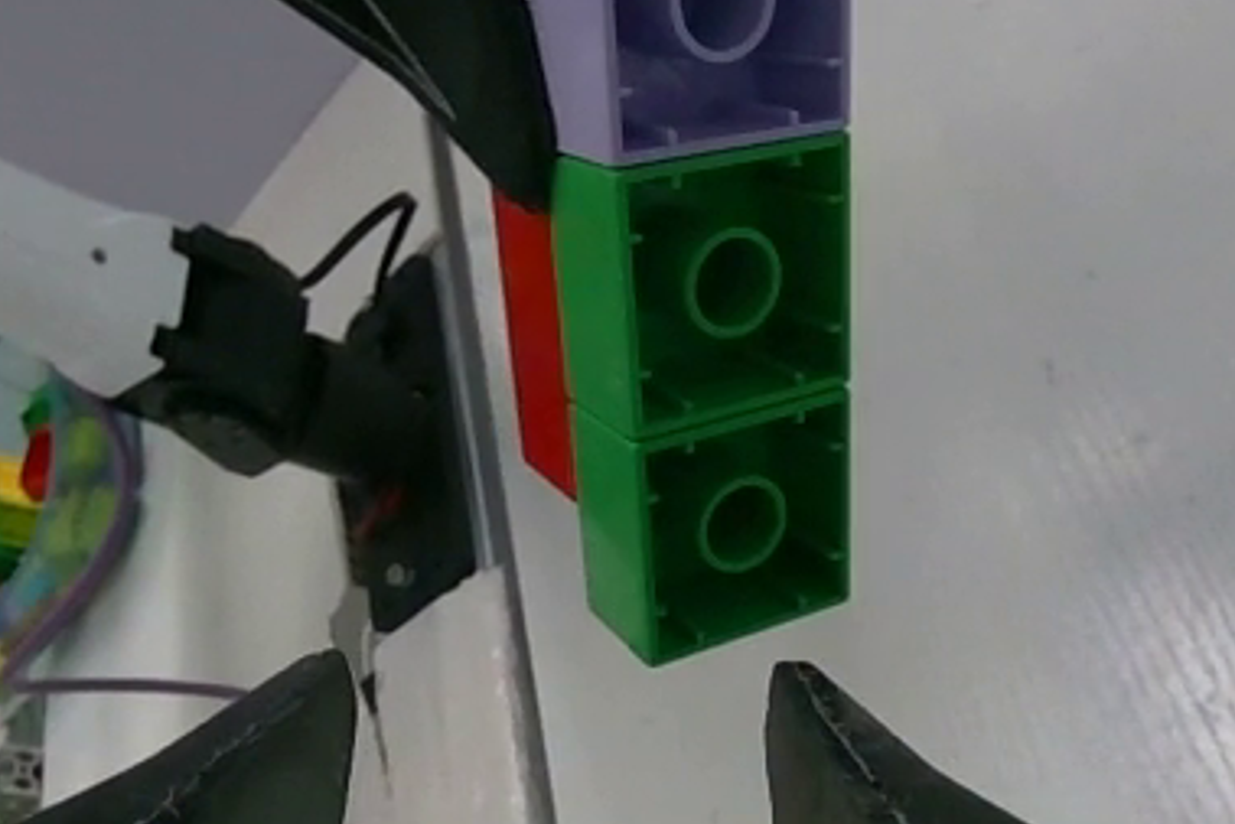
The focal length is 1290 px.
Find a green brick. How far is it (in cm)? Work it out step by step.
Position in the image: (702, 275)
Opposite edges: (562, 303), (845, 277)
Size in pixels = sqrt((845 - 562)^2 + (303 - 277)^2) = 284 px
Physical size: about 3.4 cm
Depth = focal length * physical size / size in pixels = 1290 * 3.4 / 284 = 15.4 cm
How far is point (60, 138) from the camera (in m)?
0.81
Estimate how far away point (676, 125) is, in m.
0.14
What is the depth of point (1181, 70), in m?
0.36
